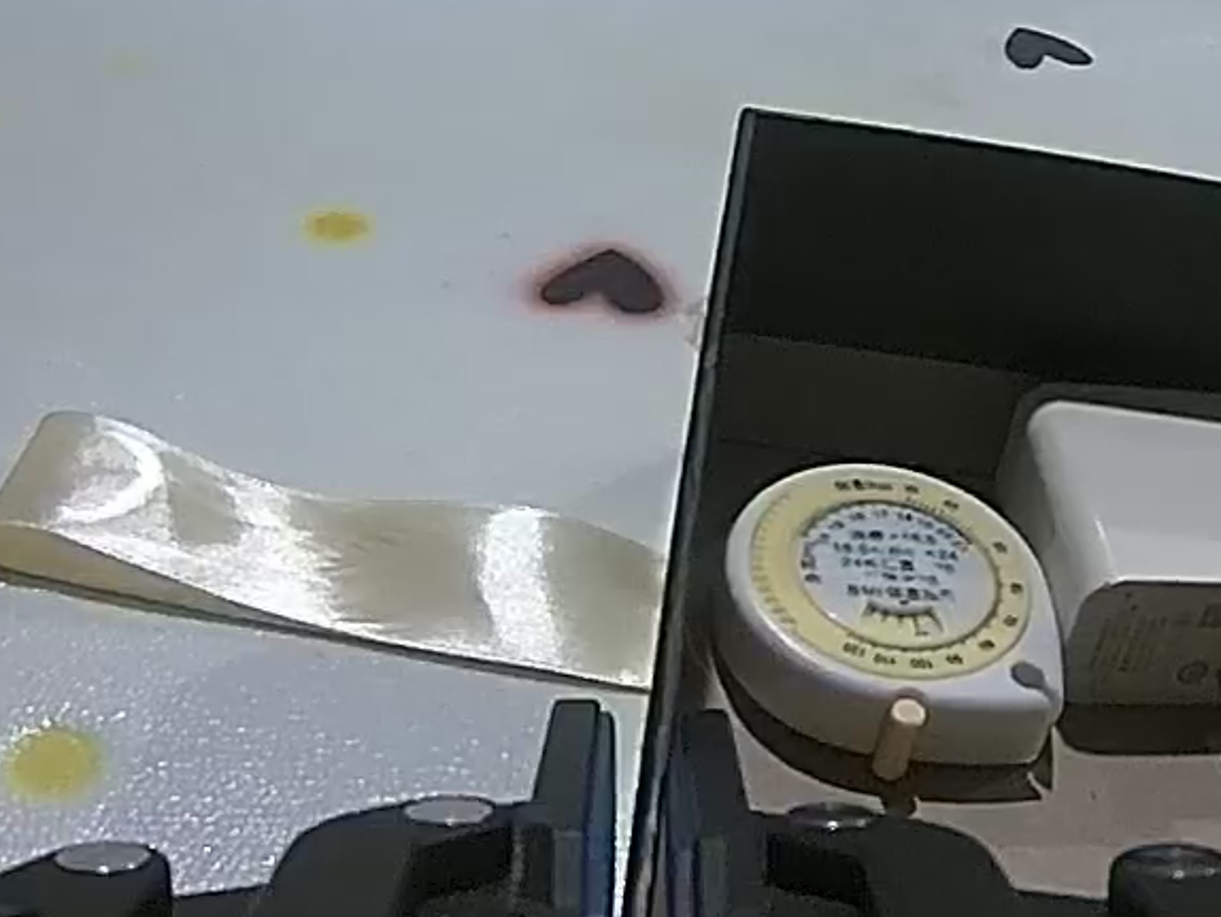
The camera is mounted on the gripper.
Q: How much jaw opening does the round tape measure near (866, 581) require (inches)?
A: About 2.0 inches.
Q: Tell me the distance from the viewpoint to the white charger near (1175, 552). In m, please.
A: About 0.238 metres.
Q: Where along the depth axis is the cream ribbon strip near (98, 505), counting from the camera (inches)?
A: About 10.2 inches.
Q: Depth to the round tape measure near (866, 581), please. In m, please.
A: About 0.241 metres.
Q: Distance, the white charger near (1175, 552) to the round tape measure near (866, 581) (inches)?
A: About 1.9 inches.
